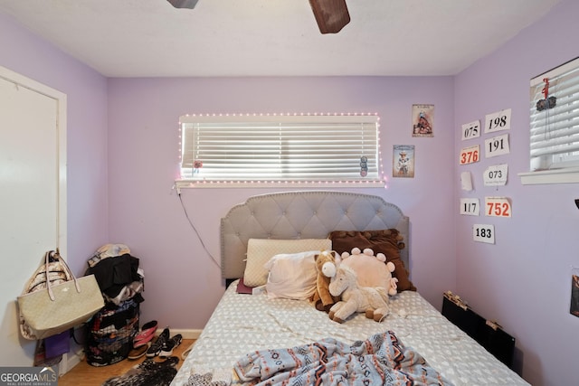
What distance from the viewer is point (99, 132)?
2.21 meters

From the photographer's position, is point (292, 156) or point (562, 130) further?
point (292, 156)

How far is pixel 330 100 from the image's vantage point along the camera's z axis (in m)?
2.25

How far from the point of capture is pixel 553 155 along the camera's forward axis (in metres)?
1.47

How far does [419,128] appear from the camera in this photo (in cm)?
224

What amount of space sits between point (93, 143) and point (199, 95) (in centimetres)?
102

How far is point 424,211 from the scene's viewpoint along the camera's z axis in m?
2.25

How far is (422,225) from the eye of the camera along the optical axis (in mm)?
2252

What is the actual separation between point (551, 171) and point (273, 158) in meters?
1.90

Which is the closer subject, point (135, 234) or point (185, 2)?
point (185, 2)

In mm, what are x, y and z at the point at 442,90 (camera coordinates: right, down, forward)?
(1412, -941, 2236)

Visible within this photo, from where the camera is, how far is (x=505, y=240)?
173 centimetres

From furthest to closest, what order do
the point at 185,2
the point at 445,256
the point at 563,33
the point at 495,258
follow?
the point at 445,256 > the point at 495,258 > the point at 563,33 > the point at 185,2

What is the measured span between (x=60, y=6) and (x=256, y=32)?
44.4 inches

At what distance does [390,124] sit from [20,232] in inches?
114

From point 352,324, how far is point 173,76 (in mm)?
2518

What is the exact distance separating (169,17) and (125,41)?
50 centimetres

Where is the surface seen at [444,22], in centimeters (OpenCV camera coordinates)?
(97, -107, 151)

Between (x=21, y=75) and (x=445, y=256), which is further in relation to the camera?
(x=445, y=256)

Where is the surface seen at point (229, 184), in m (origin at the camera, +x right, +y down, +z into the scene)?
(-0.56, -0.08, 2.26)

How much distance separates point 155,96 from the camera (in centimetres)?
227

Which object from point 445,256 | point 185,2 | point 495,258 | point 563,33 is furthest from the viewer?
point 445,256

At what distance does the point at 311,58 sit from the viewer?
1.93 m
